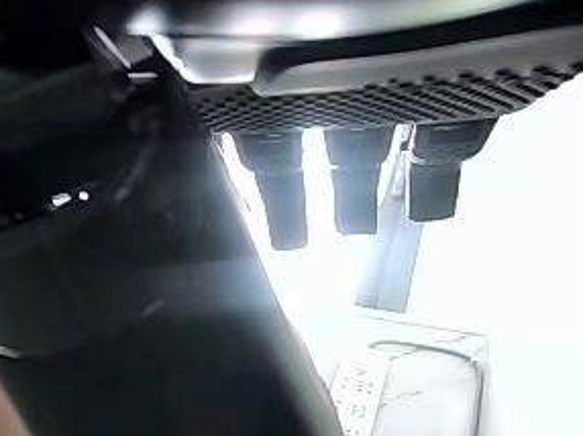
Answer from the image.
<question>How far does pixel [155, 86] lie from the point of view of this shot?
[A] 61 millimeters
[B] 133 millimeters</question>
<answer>[A] 61 millimeters</answer>
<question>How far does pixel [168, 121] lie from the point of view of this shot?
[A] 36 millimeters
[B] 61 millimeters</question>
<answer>[B] 61 millimeters</answer>
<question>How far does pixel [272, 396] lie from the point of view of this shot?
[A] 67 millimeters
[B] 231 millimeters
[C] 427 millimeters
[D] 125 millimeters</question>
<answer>[A] 67 millimeters</answer>
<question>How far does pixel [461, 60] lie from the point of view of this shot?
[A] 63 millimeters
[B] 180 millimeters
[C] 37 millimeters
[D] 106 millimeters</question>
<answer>[A] 63 millimeters</answer>
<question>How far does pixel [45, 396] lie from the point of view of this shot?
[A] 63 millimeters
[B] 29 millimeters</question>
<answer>[A] 63 millimeters</answer>
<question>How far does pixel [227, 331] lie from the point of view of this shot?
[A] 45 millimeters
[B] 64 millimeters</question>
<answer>[B] 64 millimeters</answer>
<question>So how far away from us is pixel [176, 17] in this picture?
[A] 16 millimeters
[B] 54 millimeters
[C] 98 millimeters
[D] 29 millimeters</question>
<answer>[B] 54 millimeters</answer>
